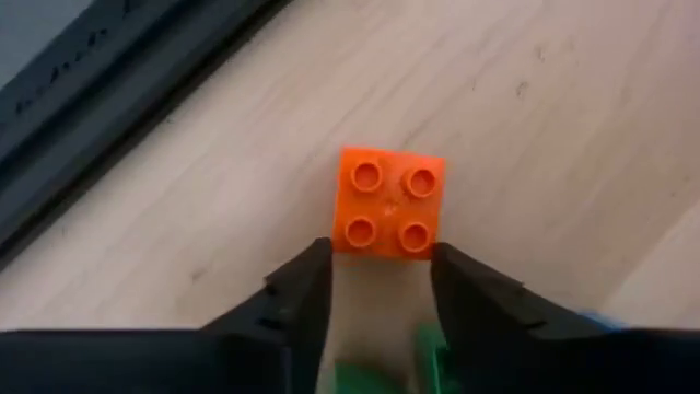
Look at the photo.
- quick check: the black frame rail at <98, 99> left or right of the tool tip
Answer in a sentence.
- Measured against the claw, the black frame rail at <98, 99> lies left.
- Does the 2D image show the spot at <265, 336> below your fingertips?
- Yes.
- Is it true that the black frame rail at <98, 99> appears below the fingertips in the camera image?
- No.
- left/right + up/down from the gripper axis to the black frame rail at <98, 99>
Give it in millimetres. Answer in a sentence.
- The gripper should go 86 mm to the left and 48 mm up.
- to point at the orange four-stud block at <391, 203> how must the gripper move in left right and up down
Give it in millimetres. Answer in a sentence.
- Getting the TCP in line with the orange four-stud block at <391, 203> takes 1 mm to the right and 19 mm up.
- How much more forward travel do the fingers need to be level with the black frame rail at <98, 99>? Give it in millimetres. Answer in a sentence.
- Measured along the approach axis, the fingertips are short of the black frame rail at <98, 99> by 12 mm.
